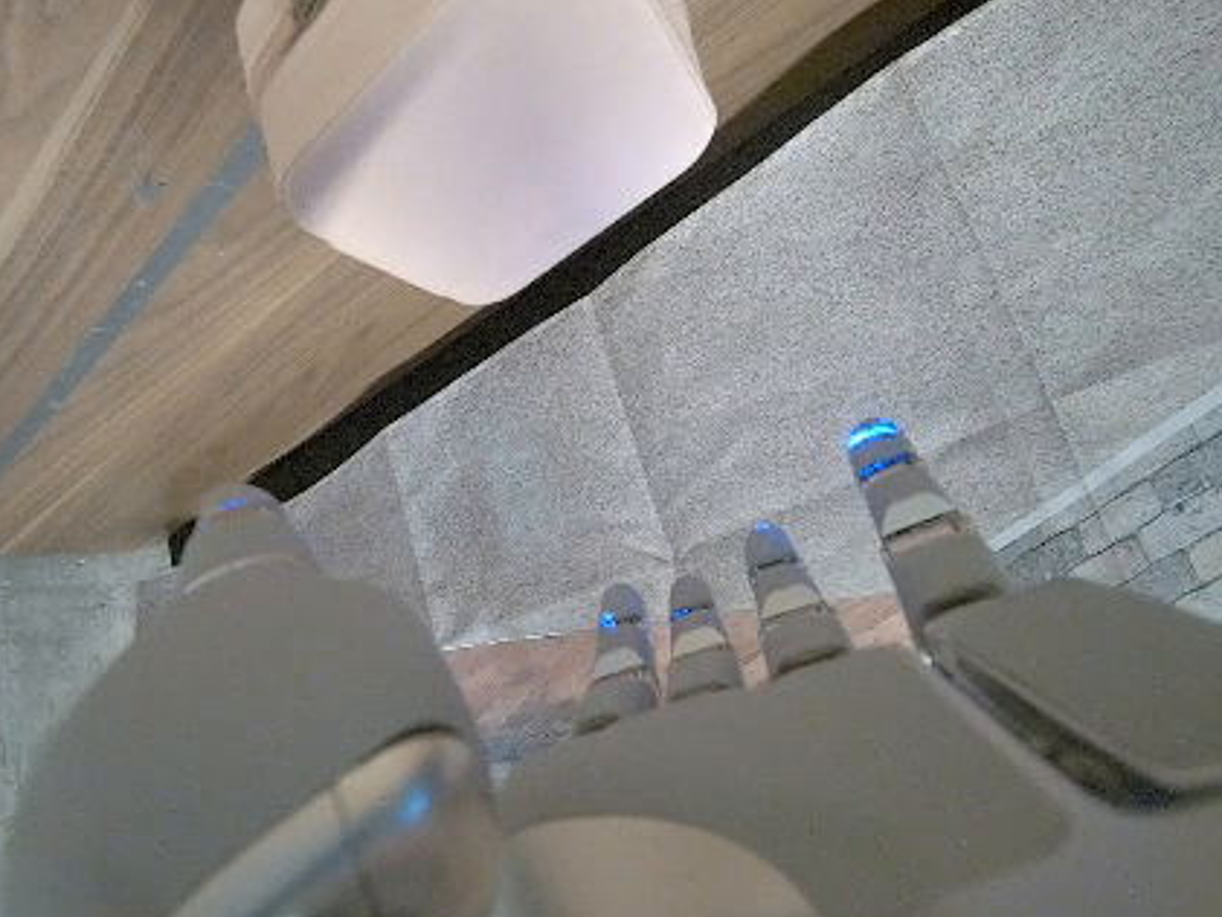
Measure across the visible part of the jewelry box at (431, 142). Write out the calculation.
Physical size ≈ 11.7 cm
Edge pixels: (262, 142), (709, 142)
Size in the image = 709 - 262 = 447 px
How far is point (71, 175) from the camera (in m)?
0.346
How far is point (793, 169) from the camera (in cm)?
39.5
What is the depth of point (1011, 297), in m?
0.335
